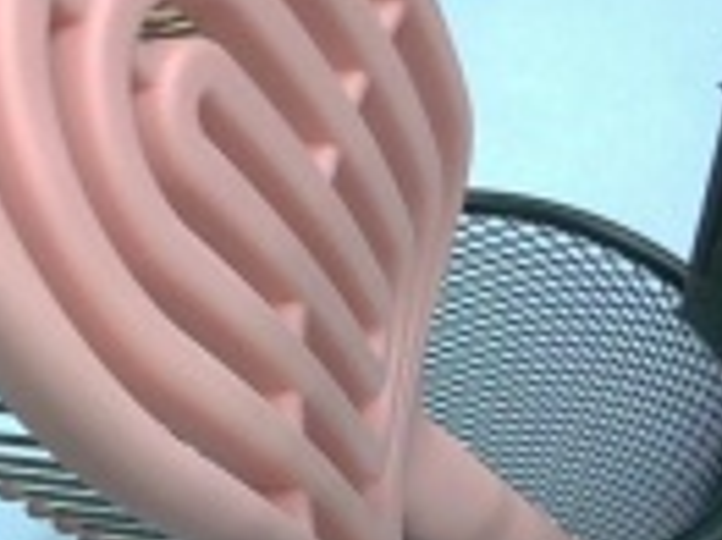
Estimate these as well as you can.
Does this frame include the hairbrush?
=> yes
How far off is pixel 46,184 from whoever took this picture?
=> The depth is 0.085 m.
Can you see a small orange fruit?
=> no
